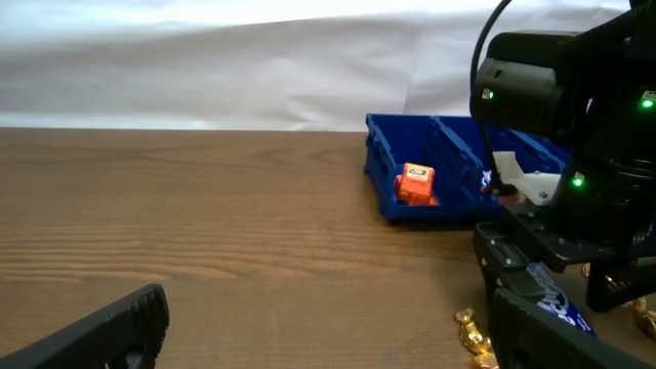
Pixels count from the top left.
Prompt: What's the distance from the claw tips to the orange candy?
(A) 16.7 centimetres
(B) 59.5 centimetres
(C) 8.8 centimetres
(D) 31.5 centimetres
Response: D

